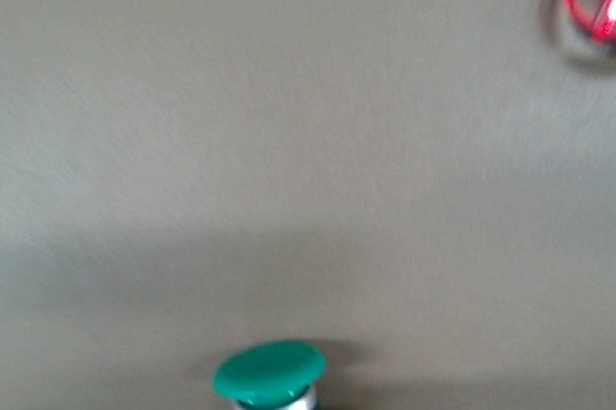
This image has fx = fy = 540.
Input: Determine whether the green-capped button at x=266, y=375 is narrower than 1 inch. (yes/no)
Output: no
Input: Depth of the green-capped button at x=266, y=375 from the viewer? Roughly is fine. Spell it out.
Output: seven inches
